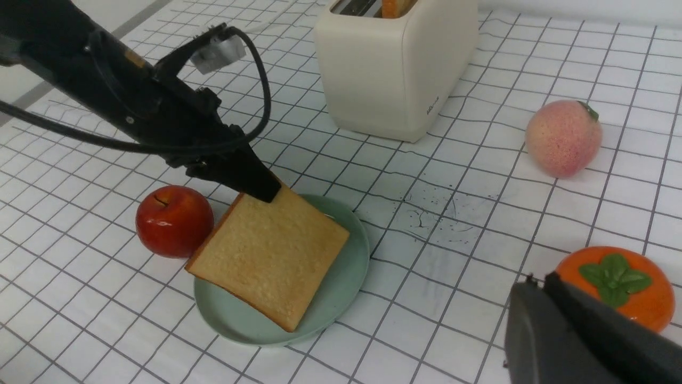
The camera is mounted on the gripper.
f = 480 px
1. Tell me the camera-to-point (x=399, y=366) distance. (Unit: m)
Somewhere near 0.425 m.
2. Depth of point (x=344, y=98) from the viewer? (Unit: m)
It's about 0.587 m away.
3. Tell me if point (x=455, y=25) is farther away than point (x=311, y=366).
yes
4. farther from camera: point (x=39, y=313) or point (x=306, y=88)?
Point (x=306, y=88) lies farther out.
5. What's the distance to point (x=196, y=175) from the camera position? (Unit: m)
0.405 m.
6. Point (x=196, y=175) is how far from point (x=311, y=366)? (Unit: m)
It comes to 0.199 m.
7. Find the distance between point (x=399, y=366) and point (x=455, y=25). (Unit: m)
It's about 0.397 m.
